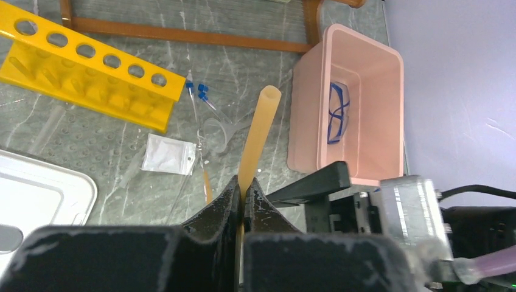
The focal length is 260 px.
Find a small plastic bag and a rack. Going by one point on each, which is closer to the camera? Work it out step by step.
Small plastic bag: at (169, 155), depth ≈ 44.9 cm
Rack: at (91, 79), depth ≈ 40.6 cm
Depths: 40.6 < 44.9
Closer to the camera: rack
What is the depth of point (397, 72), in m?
0.557
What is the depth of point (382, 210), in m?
0.167
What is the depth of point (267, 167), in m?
0.552
